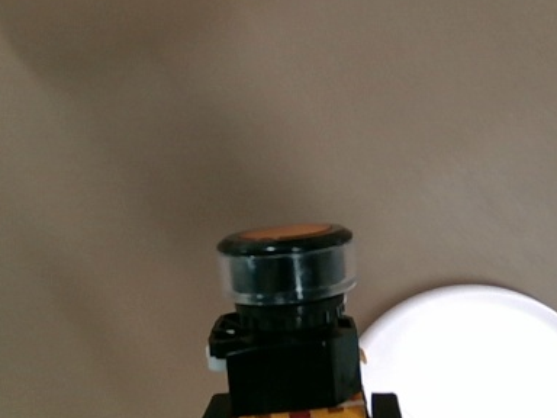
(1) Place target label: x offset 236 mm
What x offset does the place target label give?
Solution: 236 mm
(2) Along the viewing direction, how far away is the plate at (512, 407)? Reply in plain English.
Solution: Approximately 361 mm.
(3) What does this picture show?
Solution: It shows a black push-button-like part with an orange top, next to a white round object on a plain brownish surface.
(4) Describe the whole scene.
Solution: A black part with a round, orange-topped head and a clear band around it stands out against a plain brownish-grey surface. To its right, a smooth white round object that looks like a plate is partly cut off by the edge of the photo. Soft shadows fall across the upper left of the surface.
